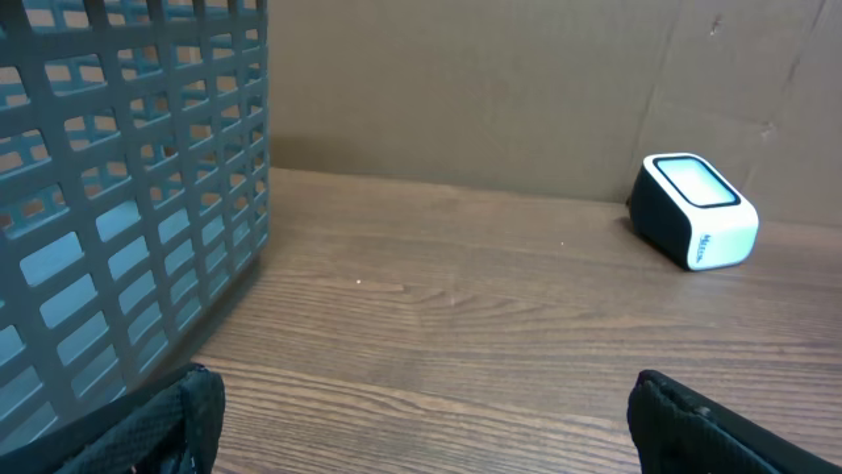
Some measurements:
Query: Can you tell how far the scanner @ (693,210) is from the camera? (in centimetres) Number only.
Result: 43.6
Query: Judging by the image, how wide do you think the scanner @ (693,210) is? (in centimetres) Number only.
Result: 14.2
